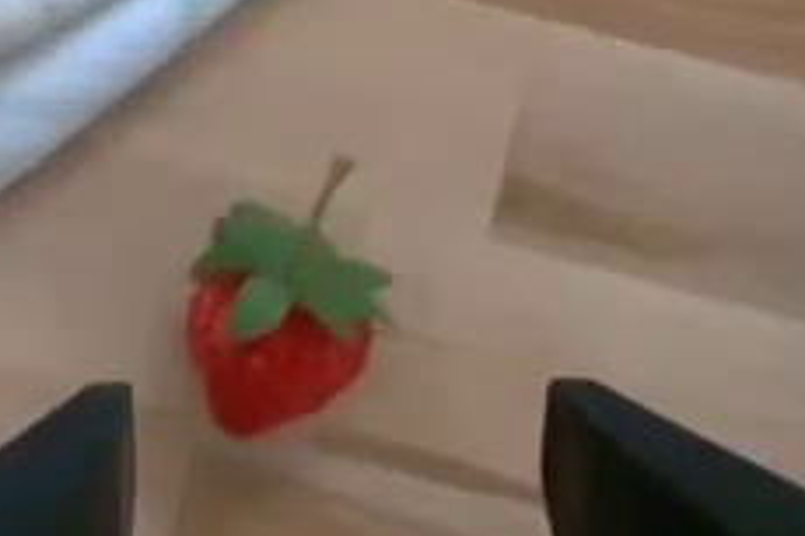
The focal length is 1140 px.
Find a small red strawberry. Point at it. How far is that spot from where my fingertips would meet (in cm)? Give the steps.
Where the fingertips would meet: pixel (358, 427), depth ≈ 10.9 cm
Small red strawberry: pixel (288, 303), depth ≈ 18.8 cm
Forward = object depth - fingertip depth = 18.8 - 10.9 = 7.9 cm
Right of the fingertips ≈ -0.4 cm
Down from the fingertips ≈ -0.7 cm
Distance = √(forward² + right² + down²) = √(7.9² + (-0.4)² + (-0.7)²) = 7.9 cm
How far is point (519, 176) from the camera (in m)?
0.218
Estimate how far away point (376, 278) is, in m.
0.204
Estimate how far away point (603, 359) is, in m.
0.216
